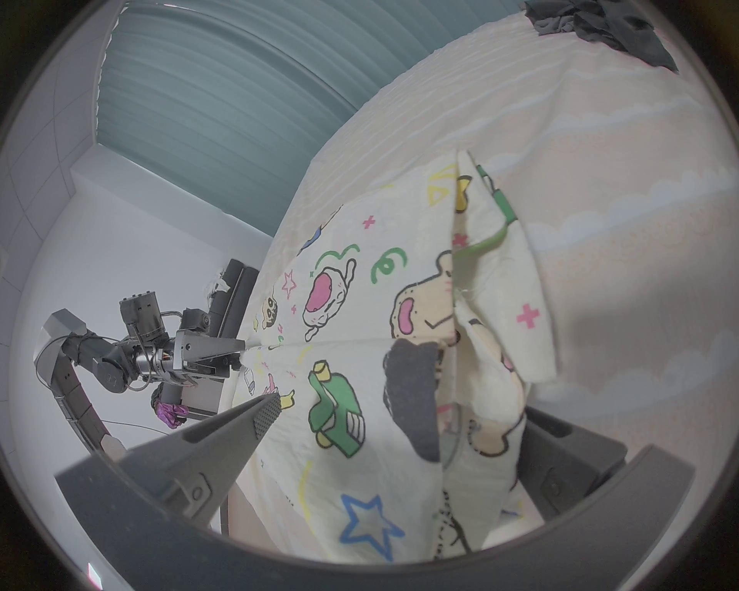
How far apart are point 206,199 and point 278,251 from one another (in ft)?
6.589

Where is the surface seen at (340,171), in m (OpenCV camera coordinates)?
(-0.065, -0.280, 0.401)

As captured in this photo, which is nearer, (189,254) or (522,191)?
(522,191)

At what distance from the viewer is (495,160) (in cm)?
11.2

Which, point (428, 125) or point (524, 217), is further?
point (428, 125)

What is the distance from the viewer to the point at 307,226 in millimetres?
385

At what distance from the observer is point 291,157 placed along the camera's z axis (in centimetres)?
137.5

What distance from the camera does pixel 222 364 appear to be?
0.224 metres

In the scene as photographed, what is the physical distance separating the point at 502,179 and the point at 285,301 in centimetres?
18.8

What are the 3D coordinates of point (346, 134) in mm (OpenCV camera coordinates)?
(-89, -637, 649)

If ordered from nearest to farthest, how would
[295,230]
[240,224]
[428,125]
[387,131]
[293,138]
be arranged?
[428,125] < [387,131] < [295,230] < [293,138] < [240,224]

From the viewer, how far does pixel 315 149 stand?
51.78 inches

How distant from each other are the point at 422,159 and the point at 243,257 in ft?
7.293

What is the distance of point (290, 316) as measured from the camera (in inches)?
6.22

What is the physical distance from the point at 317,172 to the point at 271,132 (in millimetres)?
1101

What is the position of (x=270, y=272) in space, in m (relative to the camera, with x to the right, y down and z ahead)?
(-0.257, -0.060, 0.484)

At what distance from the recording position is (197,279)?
1.612 metres

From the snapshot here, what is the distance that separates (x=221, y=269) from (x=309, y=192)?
1800mm

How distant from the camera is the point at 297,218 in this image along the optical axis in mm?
505

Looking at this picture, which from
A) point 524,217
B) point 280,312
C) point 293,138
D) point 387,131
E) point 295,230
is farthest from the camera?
point 293,138

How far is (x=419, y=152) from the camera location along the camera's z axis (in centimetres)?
19.1

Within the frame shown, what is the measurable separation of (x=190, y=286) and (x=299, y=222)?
6.365 ft
